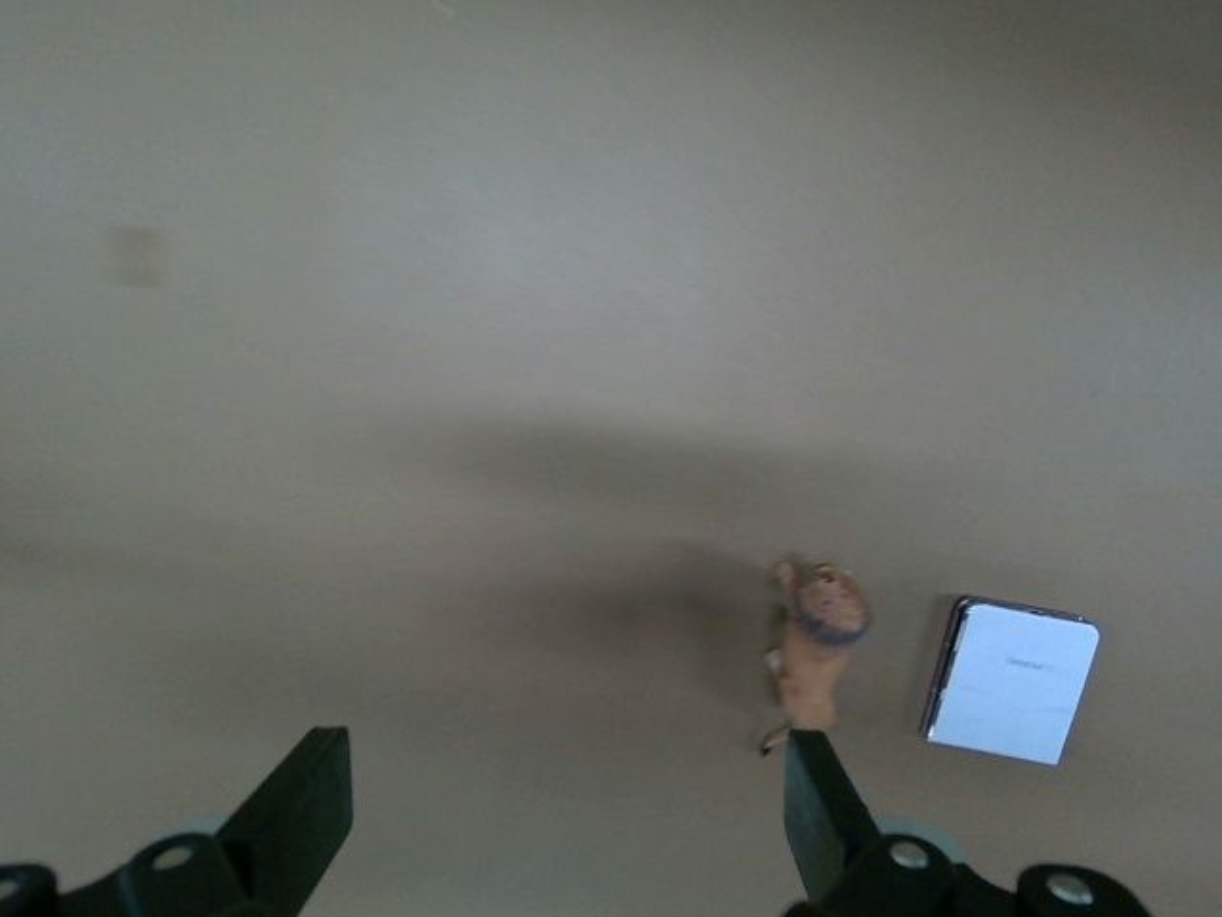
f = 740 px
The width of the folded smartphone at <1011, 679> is 0.081 m.
